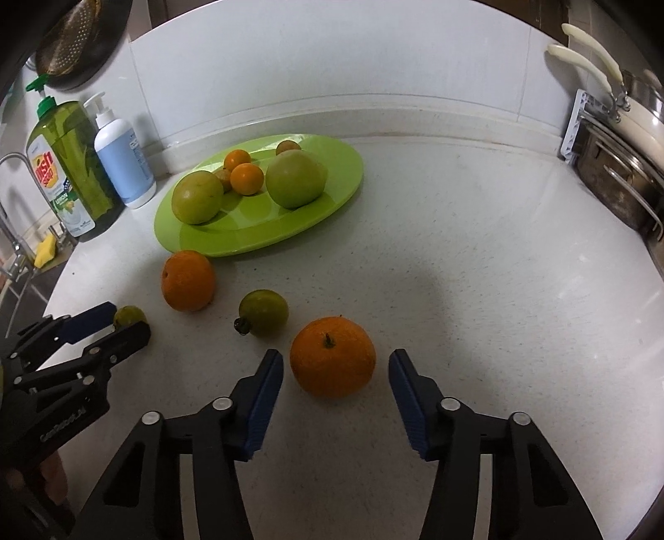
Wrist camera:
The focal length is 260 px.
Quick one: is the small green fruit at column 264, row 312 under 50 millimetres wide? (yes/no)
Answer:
yes
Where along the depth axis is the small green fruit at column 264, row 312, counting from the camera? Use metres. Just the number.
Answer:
0.134
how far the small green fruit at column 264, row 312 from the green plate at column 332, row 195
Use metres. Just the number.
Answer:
0.115
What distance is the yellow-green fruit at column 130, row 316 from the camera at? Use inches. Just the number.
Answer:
5.4
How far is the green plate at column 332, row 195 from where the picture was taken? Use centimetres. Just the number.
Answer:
19.9
